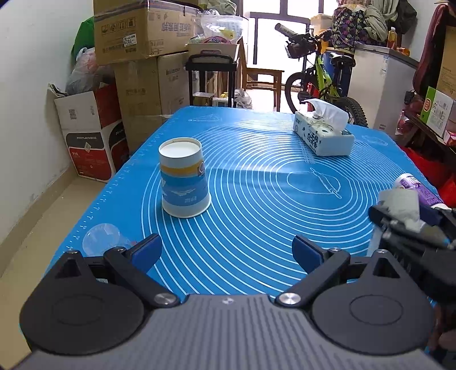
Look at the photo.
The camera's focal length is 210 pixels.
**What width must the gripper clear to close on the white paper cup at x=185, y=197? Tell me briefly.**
Around 2.1 inches, I'd say.

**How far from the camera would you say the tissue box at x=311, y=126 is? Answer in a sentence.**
It's 15.7 inches away.

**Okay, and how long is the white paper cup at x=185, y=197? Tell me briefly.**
Around 3.9 inches, longest side.

